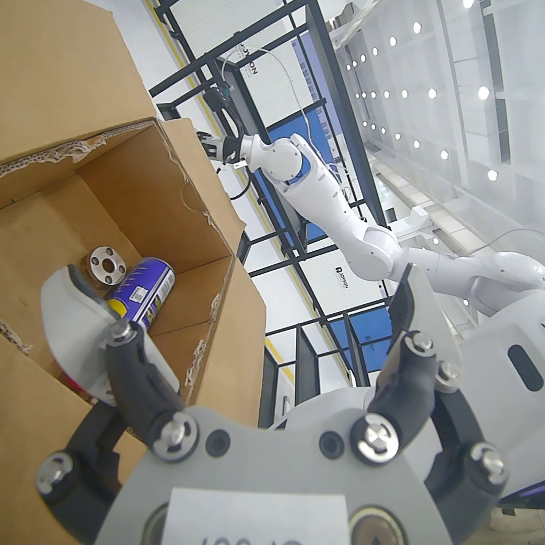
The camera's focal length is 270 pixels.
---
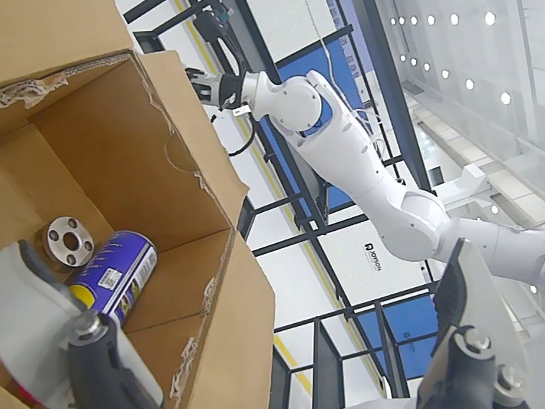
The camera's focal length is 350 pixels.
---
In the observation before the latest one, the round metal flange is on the left.
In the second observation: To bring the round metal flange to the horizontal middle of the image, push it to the right.
